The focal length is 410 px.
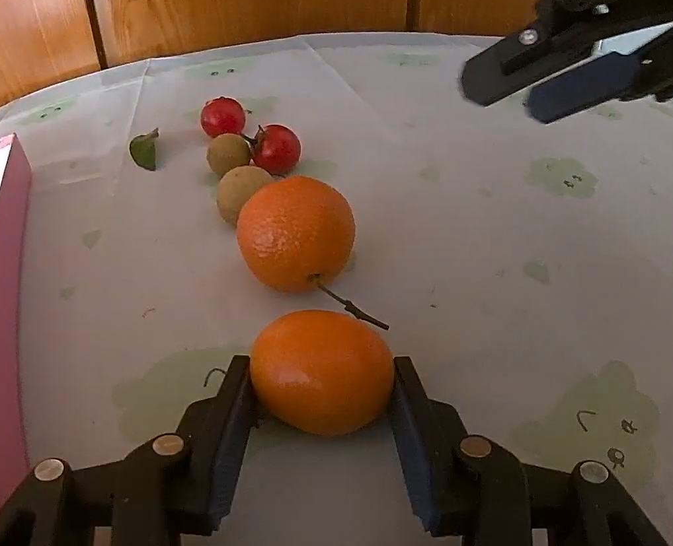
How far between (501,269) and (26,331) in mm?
201

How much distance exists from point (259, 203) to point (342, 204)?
29 mm

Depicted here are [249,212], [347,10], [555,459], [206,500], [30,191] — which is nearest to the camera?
[206,500]

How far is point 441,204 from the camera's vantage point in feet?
0.640

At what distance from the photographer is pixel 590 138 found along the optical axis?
273 mm

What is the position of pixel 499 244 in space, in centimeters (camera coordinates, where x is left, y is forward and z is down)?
(-7.5, 17.5, -1.3)

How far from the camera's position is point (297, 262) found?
13.2 cm

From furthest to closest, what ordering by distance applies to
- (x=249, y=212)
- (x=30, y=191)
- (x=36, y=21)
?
1. (x=36, y=21)
2. (x=30, y=191)
3. (x=249, y=212)

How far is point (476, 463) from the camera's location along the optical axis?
7.1cm

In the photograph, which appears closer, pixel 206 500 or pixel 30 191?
pixel 206 500

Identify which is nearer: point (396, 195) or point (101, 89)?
point (396, 195)

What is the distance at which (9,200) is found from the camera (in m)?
0.154

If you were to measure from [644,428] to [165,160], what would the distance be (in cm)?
27.0

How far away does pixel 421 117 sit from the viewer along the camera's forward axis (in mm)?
266

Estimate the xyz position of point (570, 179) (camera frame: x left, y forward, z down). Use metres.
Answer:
(-0.149, 0.223, -0.058)

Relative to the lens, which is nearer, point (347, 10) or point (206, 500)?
point (206, 500)

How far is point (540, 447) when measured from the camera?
0.108 metres

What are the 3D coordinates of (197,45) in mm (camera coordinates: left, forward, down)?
(160, 401, -265)

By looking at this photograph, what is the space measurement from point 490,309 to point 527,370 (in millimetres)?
29

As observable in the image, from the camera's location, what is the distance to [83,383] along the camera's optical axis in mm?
117

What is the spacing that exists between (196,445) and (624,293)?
7.28 inches

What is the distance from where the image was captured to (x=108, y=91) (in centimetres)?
30.4

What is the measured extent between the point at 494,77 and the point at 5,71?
0.514 meters
